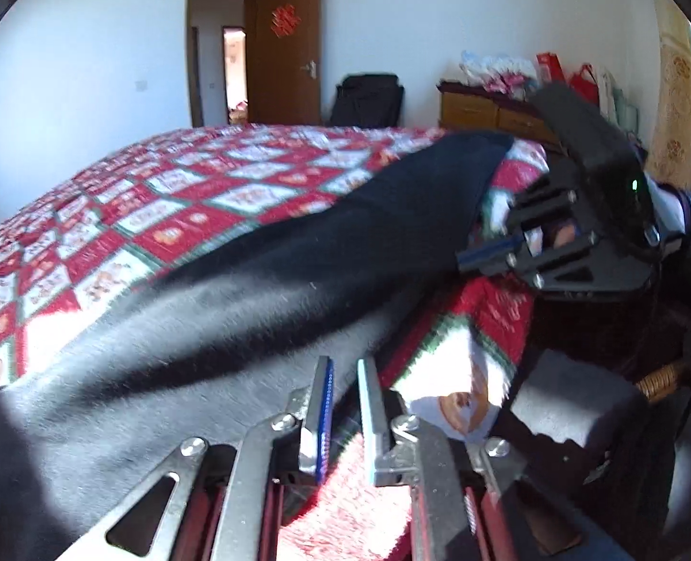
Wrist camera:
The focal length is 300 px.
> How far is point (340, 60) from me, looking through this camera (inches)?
Approximately 79.0 in.
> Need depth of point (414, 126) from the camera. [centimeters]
Approximately 202.9 cm.
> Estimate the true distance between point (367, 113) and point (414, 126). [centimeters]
Approximately 37.3 cm.
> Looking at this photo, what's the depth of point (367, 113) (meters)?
Approximately 1.999 m.
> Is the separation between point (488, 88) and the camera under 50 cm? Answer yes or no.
No.
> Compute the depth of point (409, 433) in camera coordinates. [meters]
Approximately 0.075 m.
